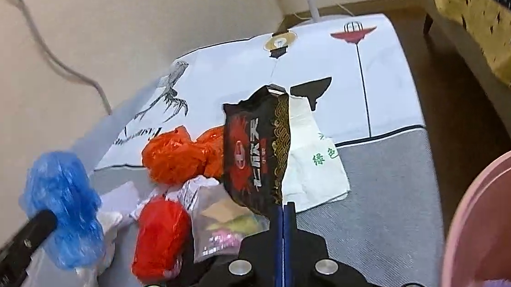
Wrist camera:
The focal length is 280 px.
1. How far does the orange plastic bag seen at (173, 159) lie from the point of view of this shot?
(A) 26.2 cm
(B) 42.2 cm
(A) 26.2 cm
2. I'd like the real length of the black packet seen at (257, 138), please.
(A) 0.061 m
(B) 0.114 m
(A) 0.061 m
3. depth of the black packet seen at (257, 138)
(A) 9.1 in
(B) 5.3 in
(B) 5.3 in
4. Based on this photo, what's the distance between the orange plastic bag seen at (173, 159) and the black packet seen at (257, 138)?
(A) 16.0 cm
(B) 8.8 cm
(A) 16.0 cm
